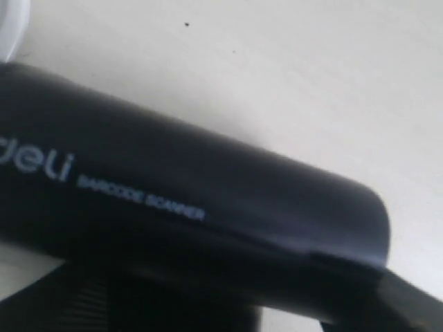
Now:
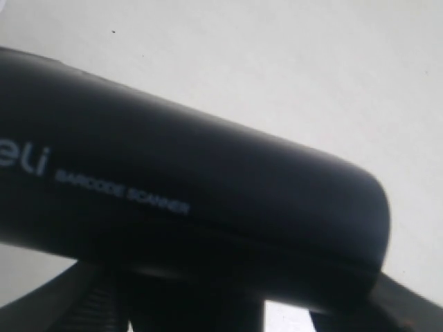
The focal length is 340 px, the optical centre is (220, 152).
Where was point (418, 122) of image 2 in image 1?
out of view
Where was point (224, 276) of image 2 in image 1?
on the gripper
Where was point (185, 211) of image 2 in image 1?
moved
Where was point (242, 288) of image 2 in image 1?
on the gripper
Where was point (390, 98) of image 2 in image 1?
out of view
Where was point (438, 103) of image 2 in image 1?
out of view
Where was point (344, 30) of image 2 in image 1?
out of view
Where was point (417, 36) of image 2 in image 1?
out of view
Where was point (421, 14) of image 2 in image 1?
out of view
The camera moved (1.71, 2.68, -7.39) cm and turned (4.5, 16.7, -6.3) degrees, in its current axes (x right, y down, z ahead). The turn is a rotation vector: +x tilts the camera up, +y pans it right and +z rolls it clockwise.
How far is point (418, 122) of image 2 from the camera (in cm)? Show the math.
Match in image 1: out of view, so can't triangulate
Depth ~ 32.8 cm
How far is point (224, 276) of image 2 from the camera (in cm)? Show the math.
Match in image 1: it moves with the camera, so can't triangulate
Depth ~ 6.7 cm
